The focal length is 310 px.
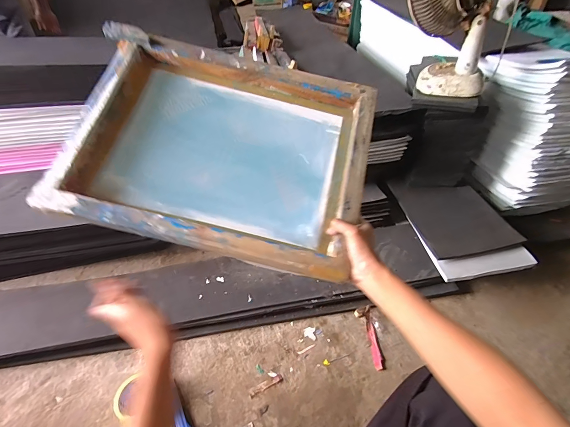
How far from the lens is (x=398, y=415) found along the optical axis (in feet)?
1.396

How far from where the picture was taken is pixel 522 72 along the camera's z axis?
87.9 cm

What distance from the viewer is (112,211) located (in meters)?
0.436

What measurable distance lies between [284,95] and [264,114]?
5.9 cm

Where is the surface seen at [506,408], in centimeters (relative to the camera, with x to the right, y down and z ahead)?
(20.6, 18.2, 29.3)

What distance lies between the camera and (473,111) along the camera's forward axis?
796 mm

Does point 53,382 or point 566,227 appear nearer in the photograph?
point 53,382

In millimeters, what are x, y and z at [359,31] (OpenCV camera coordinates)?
(435, -1063, 1826)

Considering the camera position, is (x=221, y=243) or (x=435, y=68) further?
(x=435, y=68)

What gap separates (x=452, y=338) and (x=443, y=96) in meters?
0.667

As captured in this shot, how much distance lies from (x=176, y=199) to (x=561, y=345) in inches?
38.83

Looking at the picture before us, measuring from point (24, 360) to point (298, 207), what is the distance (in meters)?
0.803

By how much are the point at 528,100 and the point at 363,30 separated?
3.942ft

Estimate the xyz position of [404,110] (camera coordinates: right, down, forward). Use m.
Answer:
(0.317, -0.273, 0.831)

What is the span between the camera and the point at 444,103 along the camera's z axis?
0.804 m

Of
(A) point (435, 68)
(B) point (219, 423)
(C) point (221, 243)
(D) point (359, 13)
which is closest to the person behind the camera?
(C) point (221, 243)

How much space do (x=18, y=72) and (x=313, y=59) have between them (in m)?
1.143

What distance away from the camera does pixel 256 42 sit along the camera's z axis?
1.214m

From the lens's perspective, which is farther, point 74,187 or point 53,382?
point 53,382

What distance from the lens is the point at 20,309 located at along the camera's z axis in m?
0.868

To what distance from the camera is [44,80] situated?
1275 mm

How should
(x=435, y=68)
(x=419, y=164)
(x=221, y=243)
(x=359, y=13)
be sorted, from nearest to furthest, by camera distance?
1. (x=221, y=243)
2. (x=435, y=68)
3. (x=419, y=164)
4. (x=359, y=13)

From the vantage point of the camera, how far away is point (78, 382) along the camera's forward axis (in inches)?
29.33
